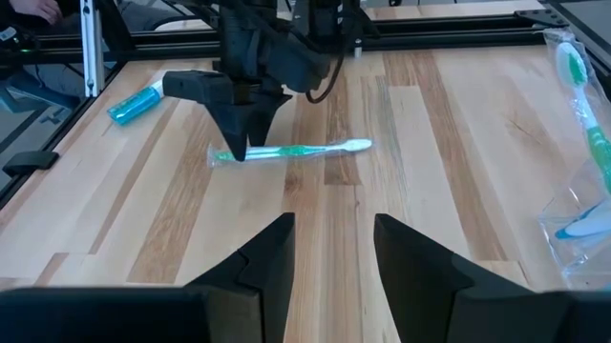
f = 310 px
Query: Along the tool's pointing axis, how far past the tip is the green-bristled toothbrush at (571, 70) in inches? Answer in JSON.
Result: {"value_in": 4.8}
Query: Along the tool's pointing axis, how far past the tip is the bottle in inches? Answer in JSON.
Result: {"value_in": 13.3}
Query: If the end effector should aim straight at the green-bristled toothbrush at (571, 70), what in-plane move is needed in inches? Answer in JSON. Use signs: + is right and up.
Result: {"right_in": 6.6, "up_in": 1.9}
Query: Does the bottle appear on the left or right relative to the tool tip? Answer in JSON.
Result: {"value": "left"}
